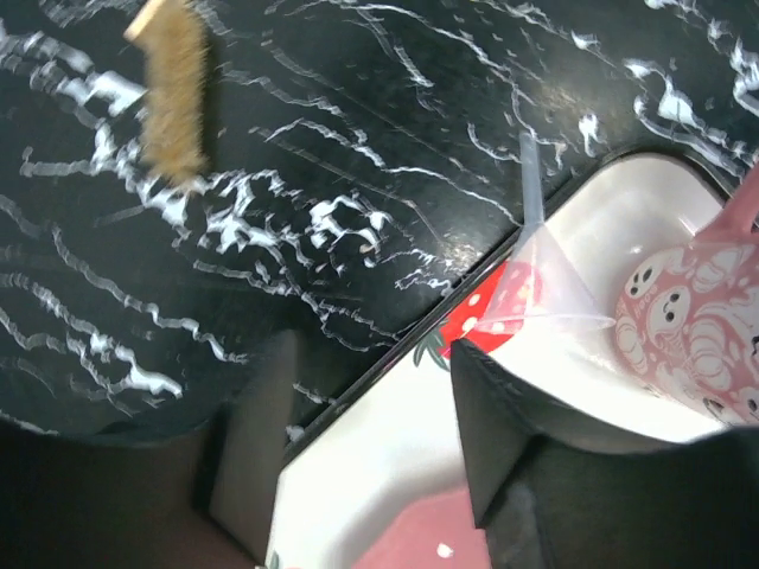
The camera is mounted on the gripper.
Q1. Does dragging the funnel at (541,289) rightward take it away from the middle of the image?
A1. yes

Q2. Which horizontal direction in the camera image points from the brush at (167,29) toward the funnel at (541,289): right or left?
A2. right

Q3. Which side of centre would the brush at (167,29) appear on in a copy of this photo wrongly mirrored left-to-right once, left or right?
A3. right

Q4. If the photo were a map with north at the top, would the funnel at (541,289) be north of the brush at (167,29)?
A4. no

